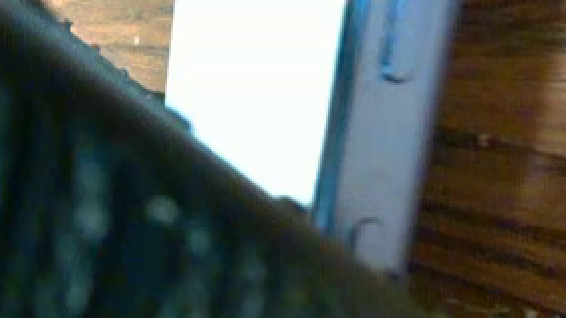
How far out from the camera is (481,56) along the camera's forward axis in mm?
80

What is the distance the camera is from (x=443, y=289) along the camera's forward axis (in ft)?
0.27

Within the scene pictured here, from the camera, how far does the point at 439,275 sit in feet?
0.28

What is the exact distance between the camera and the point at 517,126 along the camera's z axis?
7.7 cm

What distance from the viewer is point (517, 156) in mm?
77

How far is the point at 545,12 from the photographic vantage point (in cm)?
7.5
